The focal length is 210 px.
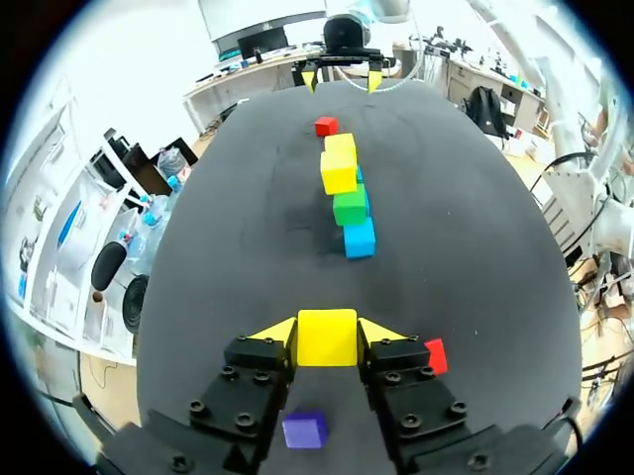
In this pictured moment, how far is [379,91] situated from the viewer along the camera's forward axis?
1.568ft

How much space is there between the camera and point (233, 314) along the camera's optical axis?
20.9cm

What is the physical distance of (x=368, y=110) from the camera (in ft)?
1.35

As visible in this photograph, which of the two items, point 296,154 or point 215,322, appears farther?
point 296,154

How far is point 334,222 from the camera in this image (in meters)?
0.26

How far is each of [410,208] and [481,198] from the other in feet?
0.42

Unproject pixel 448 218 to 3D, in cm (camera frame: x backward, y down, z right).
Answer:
(-23.6, -3.1, 15.7)

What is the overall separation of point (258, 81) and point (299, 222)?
3.22 metres

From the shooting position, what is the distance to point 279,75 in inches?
87.42

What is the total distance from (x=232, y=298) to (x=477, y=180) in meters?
0.40

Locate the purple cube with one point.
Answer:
(303, 429)

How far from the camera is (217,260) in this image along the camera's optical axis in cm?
24.9

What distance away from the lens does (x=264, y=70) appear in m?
2.13

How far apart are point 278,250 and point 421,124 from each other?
389 mm

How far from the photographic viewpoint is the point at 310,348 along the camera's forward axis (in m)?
0.09

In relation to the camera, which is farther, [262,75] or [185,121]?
[262,75]

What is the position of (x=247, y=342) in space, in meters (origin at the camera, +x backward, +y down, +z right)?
(-0.076, 0.042, -0.033)

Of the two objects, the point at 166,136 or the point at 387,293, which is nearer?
the point at 387,293
